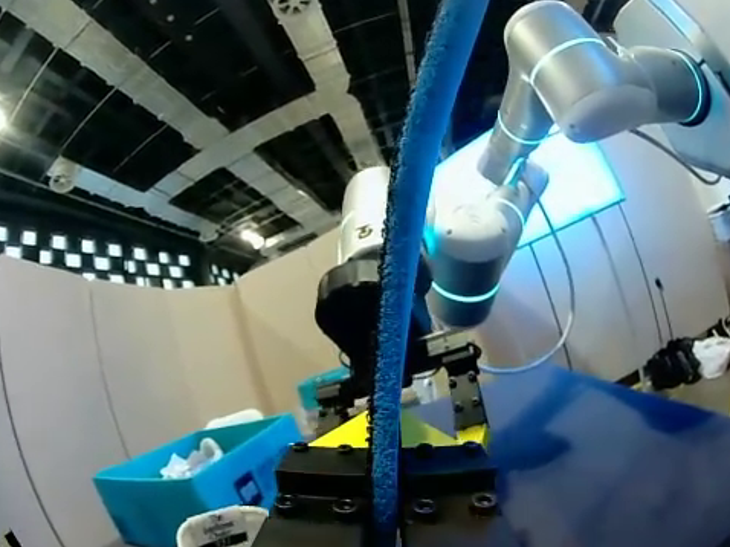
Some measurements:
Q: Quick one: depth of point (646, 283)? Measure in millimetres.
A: ~1633 millimetres
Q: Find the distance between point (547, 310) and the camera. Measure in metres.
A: ~1.850 metres
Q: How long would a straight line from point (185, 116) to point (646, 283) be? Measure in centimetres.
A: ~553.6 centimetres
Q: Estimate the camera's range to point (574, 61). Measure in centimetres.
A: ~24.0 centimetres
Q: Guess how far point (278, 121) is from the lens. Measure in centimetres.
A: ~450.0 centimetres
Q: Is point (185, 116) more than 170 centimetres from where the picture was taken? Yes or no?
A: yes
